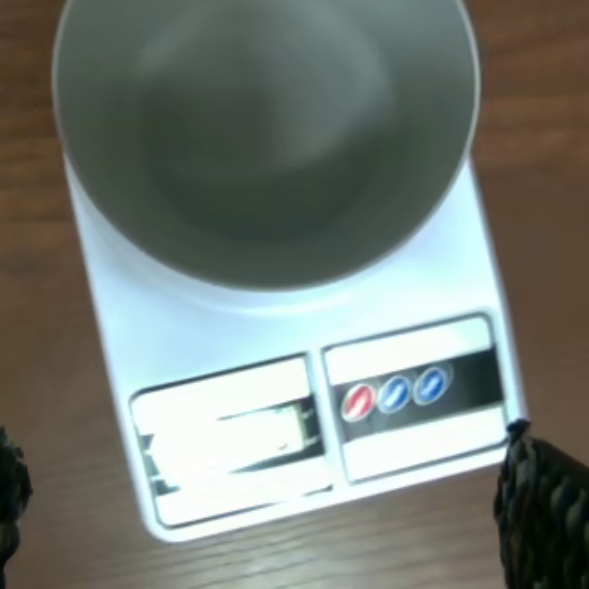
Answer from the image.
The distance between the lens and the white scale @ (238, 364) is 222 mm.
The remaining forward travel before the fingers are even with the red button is 111 mm.
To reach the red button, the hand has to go right.
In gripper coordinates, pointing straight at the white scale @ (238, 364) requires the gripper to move down.
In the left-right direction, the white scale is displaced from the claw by 9 mm to the left.
